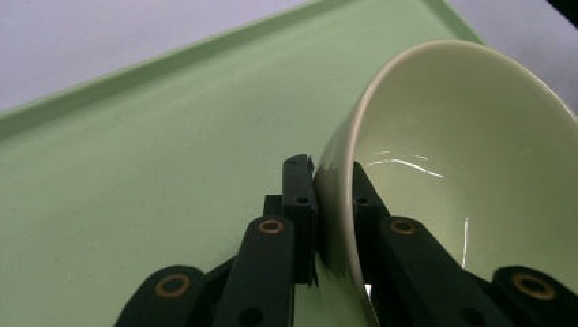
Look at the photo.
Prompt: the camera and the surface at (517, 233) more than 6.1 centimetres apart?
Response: yes

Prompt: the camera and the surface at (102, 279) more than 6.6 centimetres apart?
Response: yes

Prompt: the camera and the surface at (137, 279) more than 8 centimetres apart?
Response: yes

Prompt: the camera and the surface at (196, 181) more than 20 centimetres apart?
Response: no

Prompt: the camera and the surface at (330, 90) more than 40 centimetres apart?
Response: no

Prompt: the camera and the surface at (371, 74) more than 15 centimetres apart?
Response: yes

